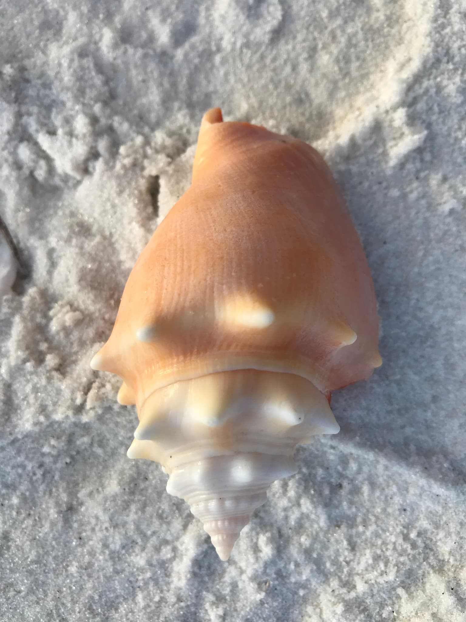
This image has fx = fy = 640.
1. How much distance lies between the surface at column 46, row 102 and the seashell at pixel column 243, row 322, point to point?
roughly 8.2 cm
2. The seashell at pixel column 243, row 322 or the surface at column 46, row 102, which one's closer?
the seashell at pixel column 243, row 322
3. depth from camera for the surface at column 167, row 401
roughly 11.8 cm
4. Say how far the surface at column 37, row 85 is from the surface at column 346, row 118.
roughly 7.5 cm
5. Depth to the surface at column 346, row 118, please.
roughly 14.8 cm
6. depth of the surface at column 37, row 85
roughly 15.4 cm
